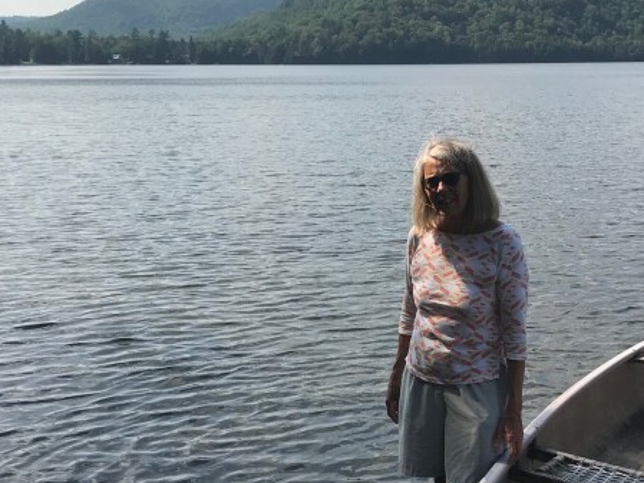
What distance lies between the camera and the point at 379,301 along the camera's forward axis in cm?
1710

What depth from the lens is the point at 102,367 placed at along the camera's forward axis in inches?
526

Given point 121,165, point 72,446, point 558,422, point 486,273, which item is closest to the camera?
point 486,273

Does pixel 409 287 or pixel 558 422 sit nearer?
pixel 409 287

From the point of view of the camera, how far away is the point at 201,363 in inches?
533

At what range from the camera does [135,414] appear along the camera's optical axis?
11.6m

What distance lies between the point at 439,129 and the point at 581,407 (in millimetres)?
50932

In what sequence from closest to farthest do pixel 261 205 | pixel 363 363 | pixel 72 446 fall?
pixel 72 446
pixel 363 363
pixel 261 205

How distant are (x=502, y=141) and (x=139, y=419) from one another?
39212mm

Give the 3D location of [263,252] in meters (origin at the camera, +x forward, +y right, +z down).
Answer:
(21.18, -1.18, 0.24)

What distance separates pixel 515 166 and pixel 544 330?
2307 cm

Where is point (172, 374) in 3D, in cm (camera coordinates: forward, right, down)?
(1305, -186, 167)

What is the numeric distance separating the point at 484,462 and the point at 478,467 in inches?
2.2

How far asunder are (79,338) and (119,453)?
4.59 meters

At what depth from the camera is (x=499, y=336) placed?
652cm

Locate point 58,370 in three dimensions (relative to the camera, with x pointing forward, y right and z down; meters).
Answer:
(13.27, -3.33, 1.63)

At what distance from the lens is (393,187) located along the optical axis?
3227 centimetres

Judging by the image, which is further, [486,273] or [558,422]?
[558,422]

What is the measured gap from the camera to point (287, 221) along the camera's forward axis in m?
25.3

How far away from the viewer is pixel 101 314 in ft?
53.2

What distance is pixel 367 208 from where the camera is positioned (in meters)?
27.7

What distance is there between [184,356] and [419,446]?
7.37m
